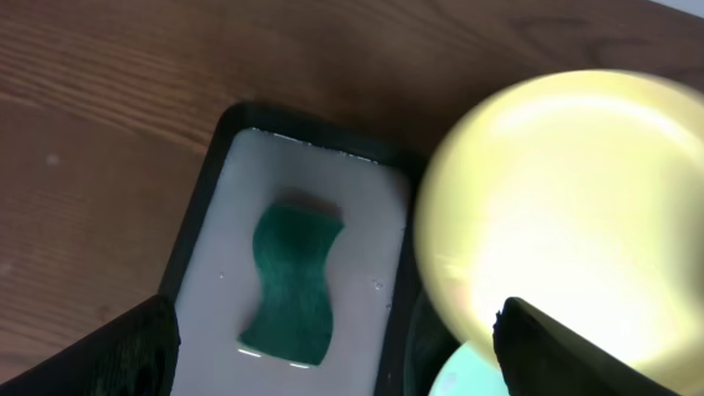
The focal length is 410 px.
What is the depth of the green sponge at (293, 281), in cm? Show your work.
Real span ≈ 11.4 cm
Edges: (282, 358), (304, 209)
Span in pixels = √((304 − 282)² + (358 − 209)²) = 151 px
Depth = focal length × real span / span in pixels = 410 × 11.4 / 151 = 31.0 cm
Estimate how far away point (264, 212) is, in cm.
34.3
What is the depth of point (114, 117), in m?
0.36
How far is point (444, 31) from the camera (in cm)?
44.7
